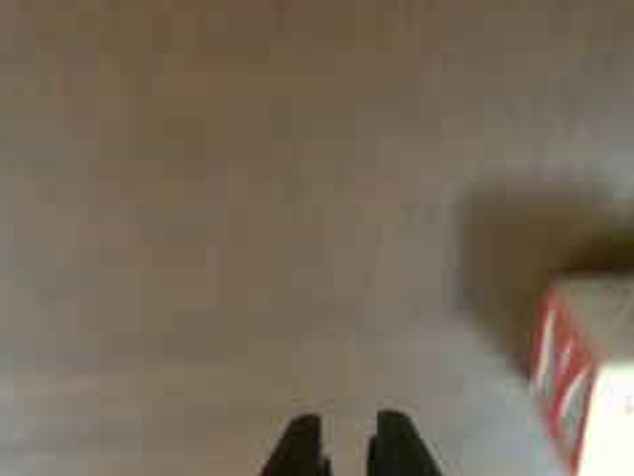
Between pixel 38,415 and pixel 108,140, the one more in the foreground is pixel 108,140.
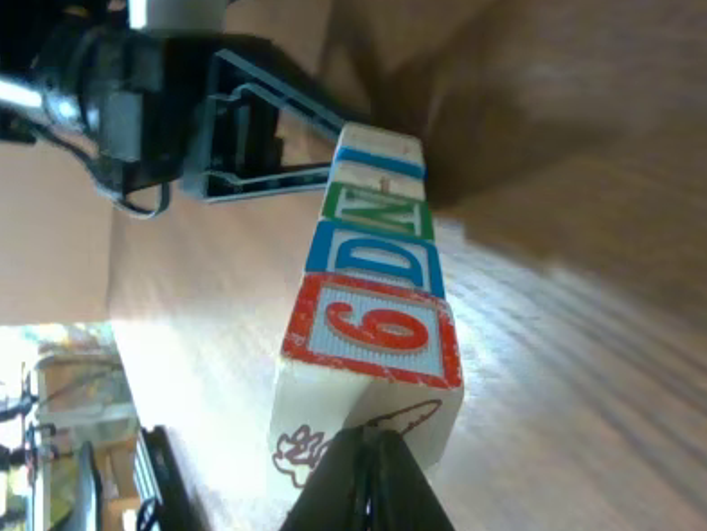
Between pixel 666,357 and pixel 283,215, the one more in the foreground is pixel 666,357.
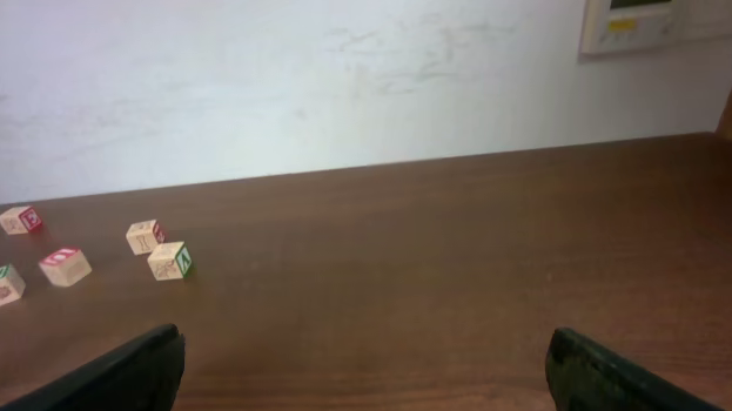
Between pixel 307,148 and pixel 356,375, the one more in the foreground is pixel 356,375.
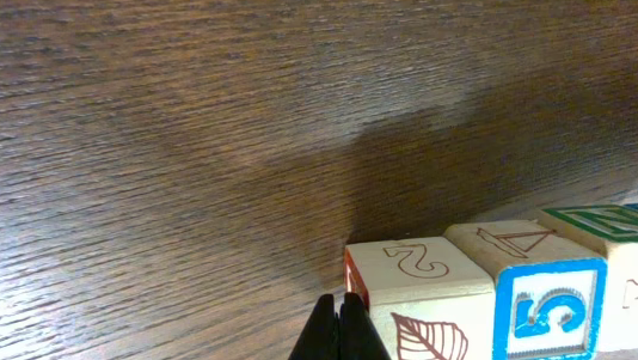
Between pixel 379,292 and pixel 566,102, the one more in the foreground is pixel 379,292.
